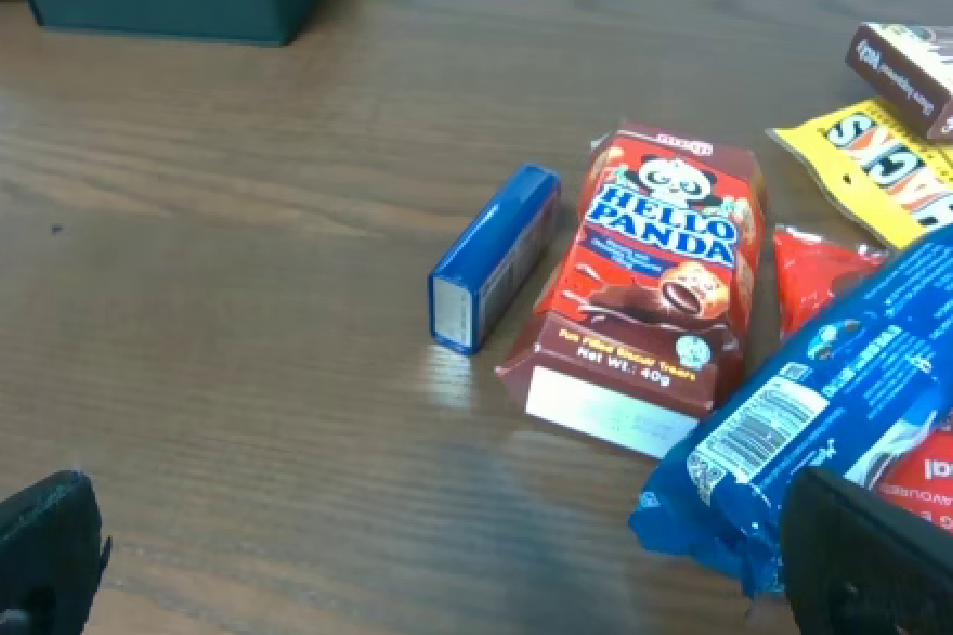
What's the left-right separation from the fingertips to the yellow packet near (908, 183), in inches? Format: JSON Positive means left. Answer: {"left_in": -8.5}
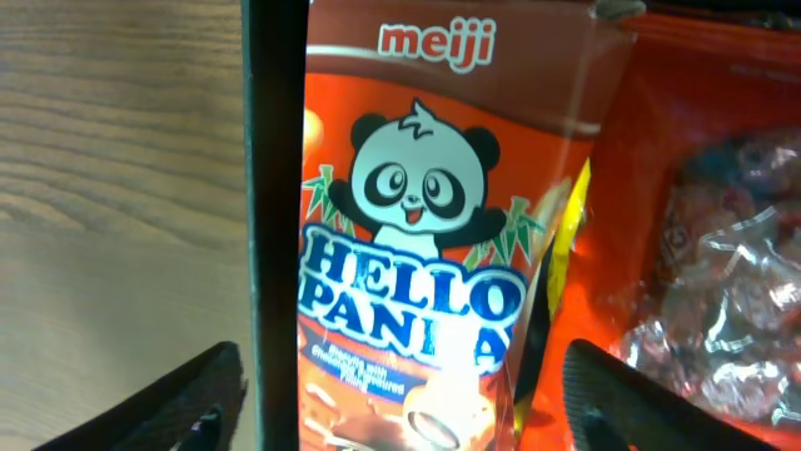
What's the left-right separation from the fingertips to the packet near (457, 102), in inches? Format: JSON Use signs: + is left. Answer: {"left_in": -0.5}
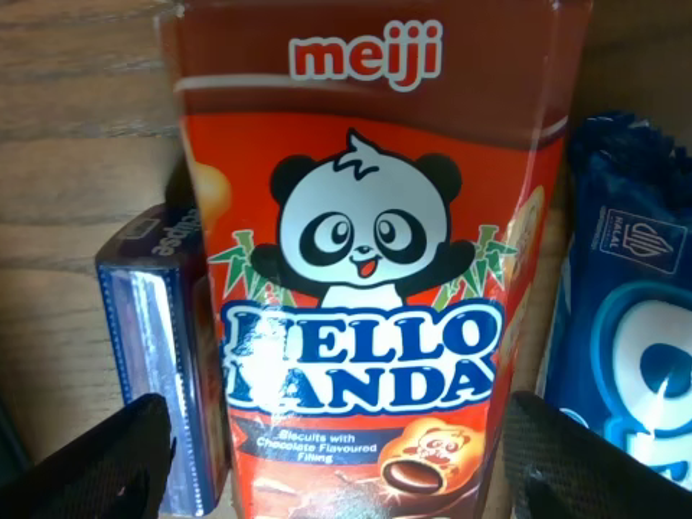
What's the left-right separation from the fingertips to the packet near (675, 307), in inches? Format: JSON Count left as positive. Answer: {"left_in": -2.8}
